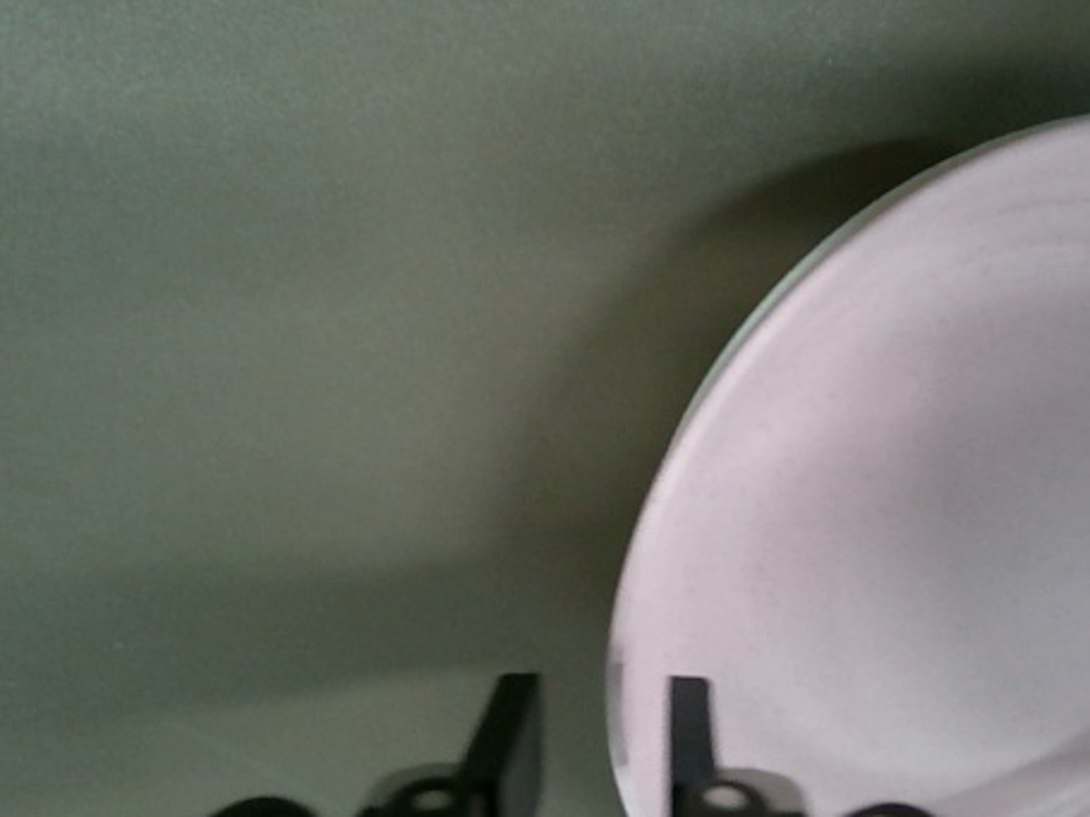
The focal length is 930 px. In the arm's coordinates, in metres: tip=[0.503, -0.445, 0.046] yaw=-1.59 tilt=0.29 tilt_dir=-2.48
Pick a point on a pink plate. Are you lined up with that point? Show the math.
Pink plate: at (1026, 545)
Going straight down, the gripper lands at: (575, 640)
Error right in the image ≈ 0.100 m
Error up in the image ≈ 0.017 m
Image right, in the arm's axes = (cos(yaw), sin(yaw)) = (cos(-1.59), sin(-1.59)) = (-0.019, -1.000)
Image up, in the arm's axes = (-sin(yaw), cos(yaw)) = (1.000, -0.019)
Move = error right * image right + error up * image up = 0.100 * (-0.019, -1.000) + 0.017 * (1.000, -0.019) = (0.015, -0.100) m
Target = tip + move = (0.503, -0.445) + (0.015, -0.100) = (0.518, -0.545) m
Distance to move = sqrt(0.015^2 + (-0.100)^2) = 0.101 m
Lined up (within 0.02 m)? 0.101 >= 0.02, so no
